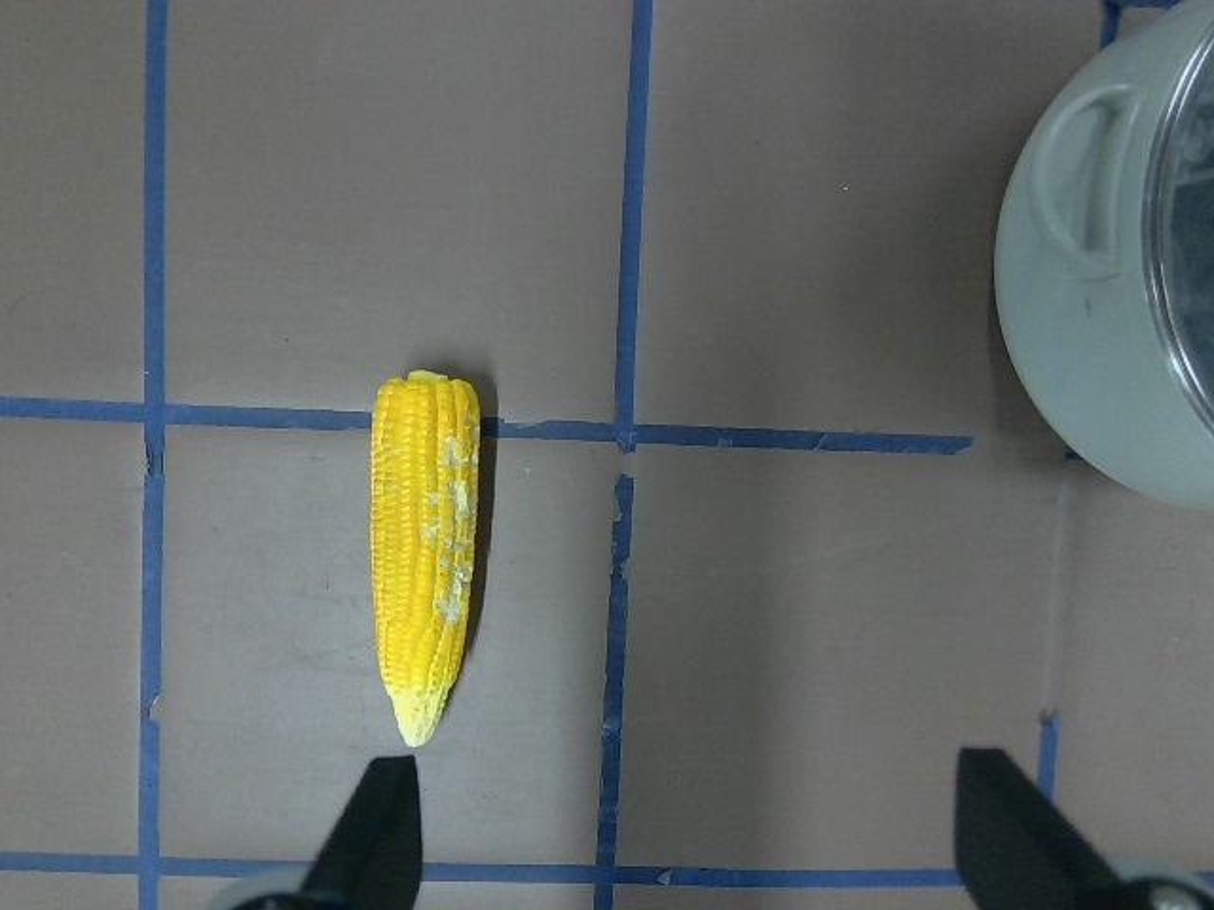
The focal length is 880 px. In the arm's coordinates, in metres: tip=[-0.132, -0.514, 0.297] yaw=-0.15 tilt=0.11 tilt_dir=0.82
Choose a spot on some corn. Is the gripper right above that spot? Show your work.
Corn: pixel (427, 412)
Going straight down, the gripper lands at: (605, 555)
Offset right in the picture ≈ -0.083 m
Offset up in the picture ≈ 0.075 m
Picture right, in the arm's axes = (cos(yaw), sin(yaw)) = (cos(-0.15), sin(-0.15)) = (0.989, -0.149)
Picture up, in the arm's axes = (-sin(yaw), cos(yaw)) = (0.149, 0.989)
Move = offset right · picture right + offset up · picture up = -0.083 · (0.989, -0.149) + 0.075 · (0.149, 0.989) = (-0.071, 0.087) m
Goal = tip + move = (-0.132, -0.514) + (-0.071, 0.087) = (-0.203, -0.427) m
Distance to move = √((-0.071)² + 0.087²) = 0.112 m
Lined up (within 0.02 m)? 0.112 ≥ 0.02, so no
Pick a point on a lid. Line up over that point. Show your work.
Lid: pixel (1178, 236)
Going straight down, the gripper lands at: (605, 555)
Offset right in the picture ≈ 0.216 m
Offset up in the picture ≈ 0.135 m
Picture right, in the arm's axes = (cos(yaw), sin(yaw)) = (cos(-0.15), sin(-0.15)) = (0.989, -0.149)
Picture up, in the arm's axes = (-sin(yaw), cos(yaw)) = (0.149, 0.989)
Move = offset right · picture right + offset up · picture up = 0.216 · (0.989, -0.149) + 0.135 · (0.149, 0.989) = (0.234, 0.101) m
Goal = tip + move = (-0.132, -0.514) + (0.234, 0.101) = (0.102, -0.413) m
Distance to move = √(0.234² + 0.101²) = 0.255 m
Already lined up (within 0.02 m)? 0.255 ≥ 0.02, so no
